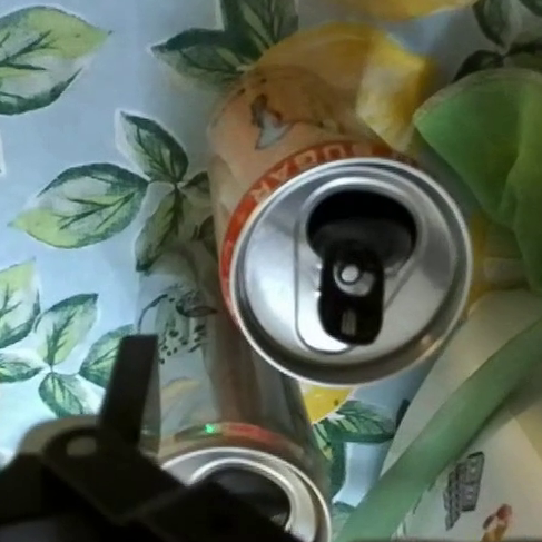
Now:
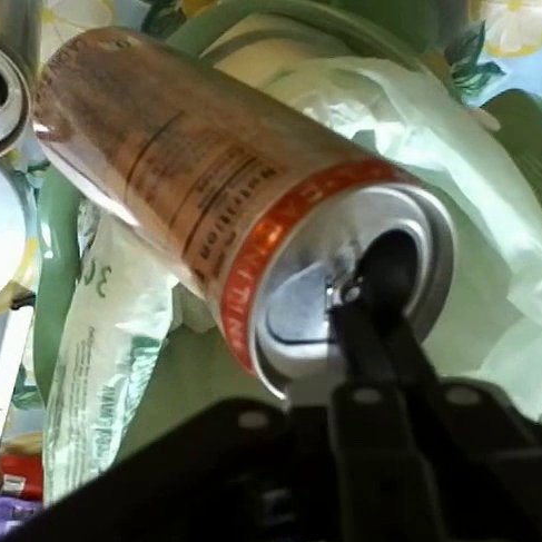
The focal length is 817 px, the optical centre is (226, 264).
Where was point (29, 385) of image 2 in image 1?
out of view
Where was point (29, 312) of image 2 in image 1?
out of view
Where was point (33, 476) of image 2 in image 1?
out of view
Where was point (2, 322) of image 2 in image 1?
out of view
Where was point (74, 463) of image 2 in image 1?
out of view
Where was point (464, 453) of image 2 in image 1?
on the gripper
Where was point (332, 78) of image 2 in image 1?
out of view
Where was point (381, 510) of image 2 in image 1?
on the gripper
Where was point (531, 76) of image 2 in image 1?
out of view
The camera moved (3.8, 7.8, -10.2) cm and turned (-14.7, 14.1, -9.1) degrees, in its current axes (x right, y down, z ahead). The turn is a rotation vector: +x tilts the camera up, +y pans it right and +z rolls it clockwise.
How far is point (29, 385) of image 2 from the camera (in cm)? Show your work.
Match in image 1: out of view, so can't triangulate
Depth ≈ 60.5 cm
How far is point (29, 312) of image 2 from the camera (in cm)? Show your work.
Match in image 1: out of view, so can't triangulate
Depth ≈ 55.6 cm
